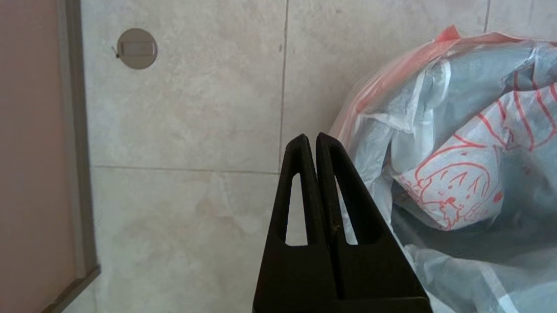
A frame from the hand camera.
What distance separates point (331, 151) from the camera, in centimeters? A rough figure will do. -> Approximately 13cm.
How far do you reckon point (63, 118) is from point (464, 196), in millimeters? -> Approximately 515mm.
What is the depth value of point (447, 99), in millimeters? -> Approximately 257mm.
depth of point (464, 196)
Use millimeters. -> Approximately 306mm.
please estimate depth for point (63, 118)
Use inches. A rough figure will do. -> Approximately 19in.
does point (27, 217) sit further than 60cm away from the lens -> No.
